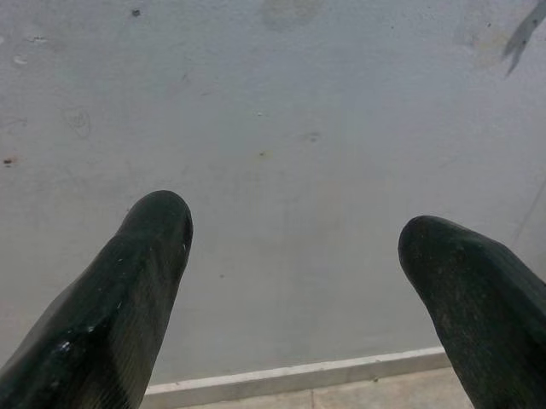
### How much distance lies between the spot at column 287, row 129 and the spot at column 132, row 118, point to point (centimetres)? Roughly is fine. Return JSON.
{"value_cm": 20}

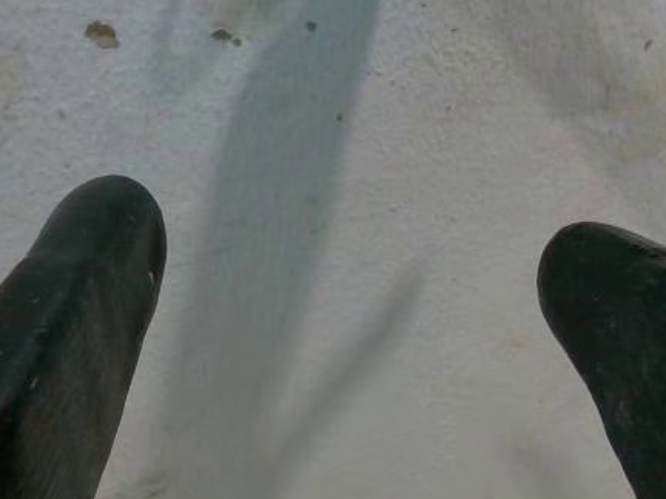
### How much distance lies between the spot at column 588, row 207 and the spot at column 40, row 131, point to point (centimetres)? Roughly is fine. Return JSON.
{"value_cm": 23}

